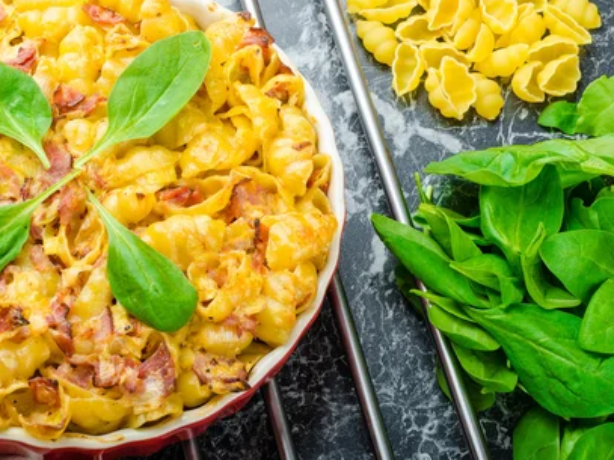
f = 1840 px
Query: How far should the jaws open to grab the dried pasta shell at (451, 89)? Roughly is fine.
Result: 24 millimeters.
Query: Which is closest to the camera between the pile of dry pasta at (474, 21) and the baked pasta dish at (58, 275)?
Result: The baked pasta dish.
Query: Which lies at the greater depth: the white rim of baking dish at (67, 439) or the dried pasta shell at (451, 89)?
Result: The dried pasta shell.
